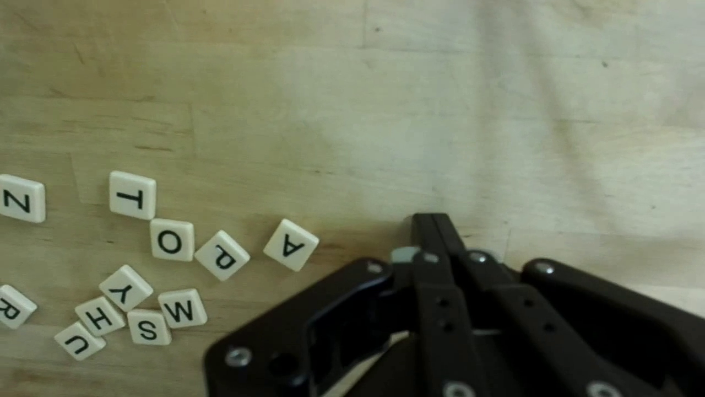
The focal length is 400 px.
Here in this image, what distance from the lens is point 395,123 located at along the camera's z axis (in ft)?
0.528

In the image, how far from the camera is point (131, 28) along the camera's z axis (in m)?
0.154

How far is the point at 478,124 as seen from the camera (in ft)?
0.522

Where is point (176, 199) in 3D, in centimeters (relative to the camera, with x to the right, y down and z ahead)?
(-7.9, 0.0, 17.9)

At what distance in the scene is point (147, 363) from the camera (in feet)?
0.703

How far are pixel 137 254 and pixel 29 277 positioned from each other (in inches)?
2.37

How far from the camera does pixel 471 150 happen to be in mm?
163

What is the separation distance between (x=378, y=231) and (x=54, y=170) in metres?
0.144

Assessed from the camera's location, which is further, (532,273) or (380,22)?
(380,22)

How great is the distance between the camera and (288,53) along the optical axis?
6.06 inches

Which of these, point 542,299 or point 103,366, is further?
point 103,366

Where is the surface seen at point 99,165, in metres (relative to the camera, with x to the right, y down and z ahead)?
(-0.111, -0.015, 0.175)

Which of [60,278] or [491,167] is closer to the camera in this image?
[491,167]

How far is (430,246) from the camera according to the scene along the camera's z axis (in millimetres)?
136

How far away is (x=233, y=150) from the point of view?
0.555ft

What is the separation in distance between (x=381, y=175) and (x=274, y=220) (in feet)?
0.170

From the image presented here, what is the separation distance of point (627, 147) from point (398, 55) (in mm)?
96
